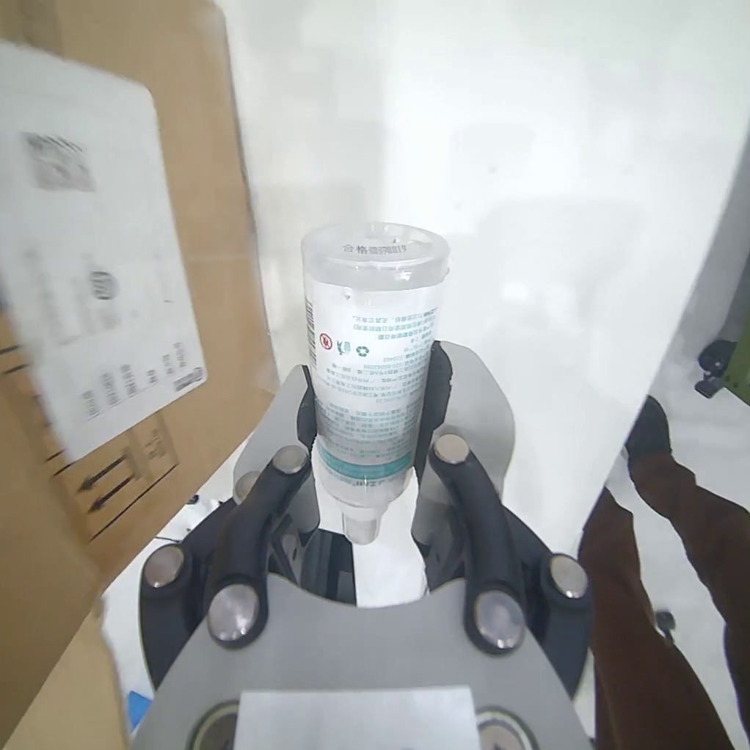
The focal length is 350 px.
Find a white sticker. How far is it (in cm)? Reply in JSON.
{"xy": [59, 141], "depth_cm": 10.9}
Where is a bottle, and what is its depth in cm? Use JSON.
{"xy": [373, 281], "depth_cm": 8.5}
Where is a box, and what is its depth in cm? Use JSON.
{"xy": [23, 531], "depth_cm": 10.5}
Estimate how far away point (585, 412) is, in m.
0.21
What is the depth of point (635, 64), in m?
0.14
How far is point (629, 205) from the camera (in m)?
0.16
